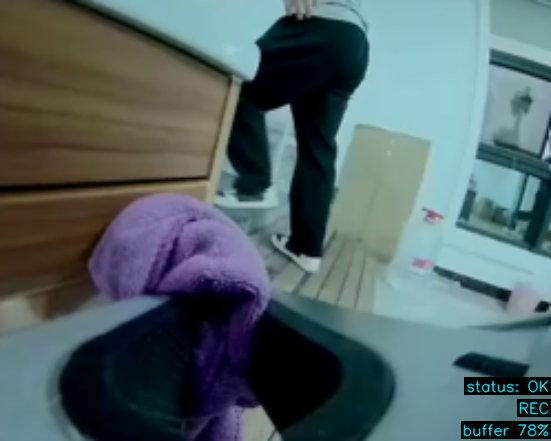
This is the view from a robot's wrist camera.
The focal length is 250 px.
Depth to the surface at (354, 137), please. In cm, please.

About 204.5 cm

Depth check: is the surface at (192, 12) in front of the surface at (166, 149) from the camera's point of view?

Yes

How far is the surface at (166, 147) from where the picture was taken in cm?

About 12.2 cm

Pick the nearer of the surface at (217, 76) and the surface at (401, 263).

The surface at (217, 76)

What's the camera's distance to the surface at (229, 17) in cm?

About 11.2 cm

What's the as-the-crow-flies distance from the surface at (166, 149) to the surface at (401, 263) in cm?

About 181.4 cm

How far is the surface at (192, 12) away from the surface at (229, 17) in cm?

About 3.2 cm

